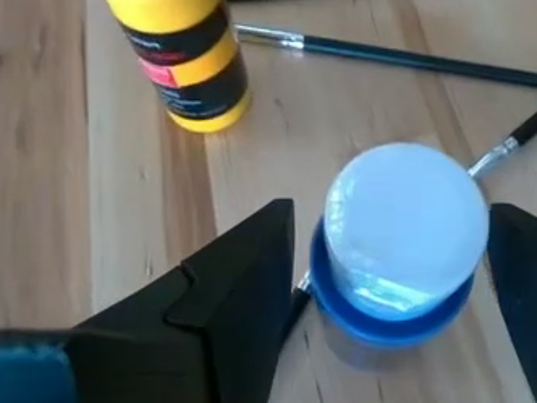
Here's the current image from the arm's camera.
After a quarter turn counterclockwise, is the yellow bottle near (175, 2) below or above the small blue bottle near (401, 251)?
Below.
Pulling a string tight with the small blue bottle near (401, 251) as the anchor and the yellow bottle near (175, 2) as the far end, which way does it stretch in the image, left or right?
Left.
A scanner reads this picture one horizontal line at a time, beginning with the top line. Which of the small blue bottle near (401, 251) or the yellow bottle near (175, 2) does it reach first?
The yellow bottle.
